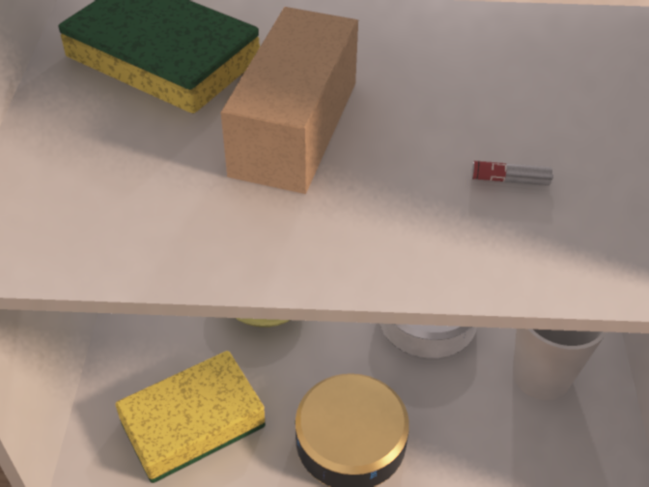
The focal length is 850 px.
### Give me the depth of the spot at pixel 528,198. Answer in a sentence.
The depth at the spot at pixel 528,198 is 48 centimeters.

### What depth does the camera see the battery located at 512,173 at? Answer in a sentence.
Along the camera's viewing axis, the battery located at 512,173 is 48 centimeters out.

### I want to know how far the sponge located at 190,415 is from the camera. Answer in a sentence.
Seen from the camera, the sponge located at 190,415 lies at a depth of 64 centimeters.

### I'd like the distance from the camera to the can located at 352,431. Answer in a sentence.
Measured from the camera, the can located at 352,431 is 63 centimeters away.

